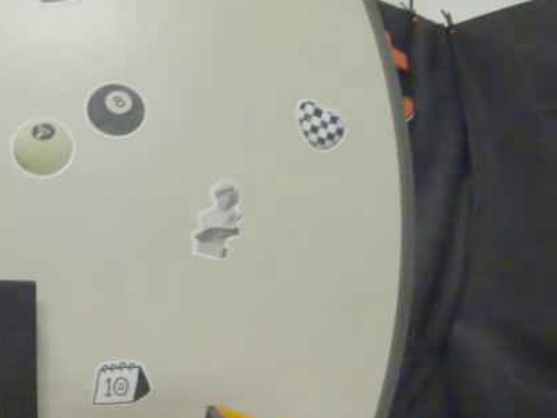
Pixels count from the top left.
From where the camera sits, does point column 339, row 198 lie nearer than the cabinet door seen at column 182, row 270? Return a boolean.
False
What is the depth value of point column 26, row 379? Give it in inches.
10.1
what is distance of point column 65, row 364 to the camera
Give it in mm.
274
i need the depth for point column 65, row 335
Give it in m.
0.277
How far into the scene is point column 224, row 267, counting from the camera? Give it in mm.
331
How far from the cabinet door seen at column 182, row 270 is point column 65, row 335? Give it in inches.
4.0
